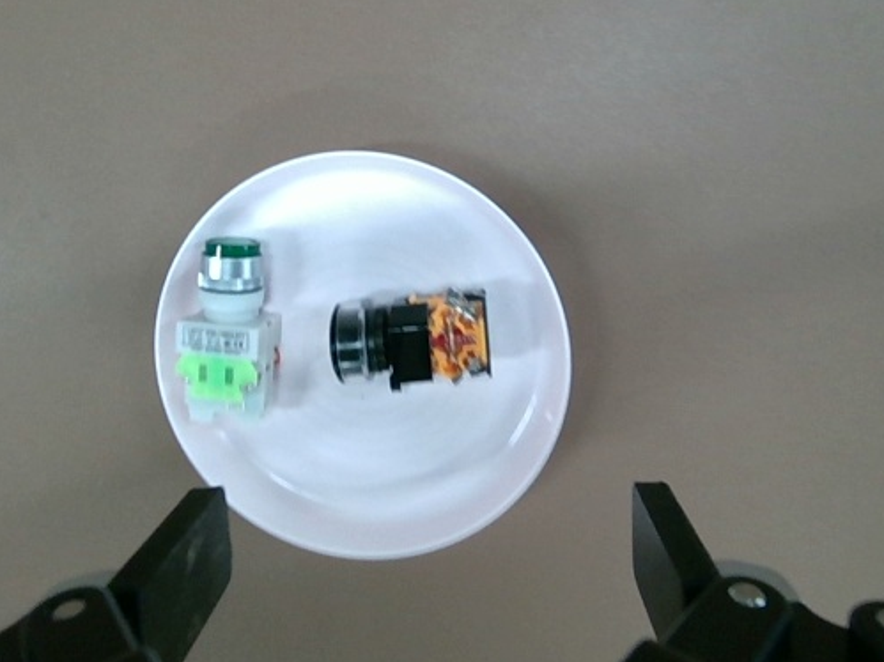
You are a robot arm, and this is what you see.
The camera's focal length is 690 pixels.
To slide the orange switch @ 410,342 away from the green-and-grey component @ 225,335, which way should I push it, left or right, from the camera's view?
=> right
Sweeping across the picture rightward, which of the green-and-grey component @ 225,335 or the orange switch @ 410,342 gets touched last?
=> the orange switch
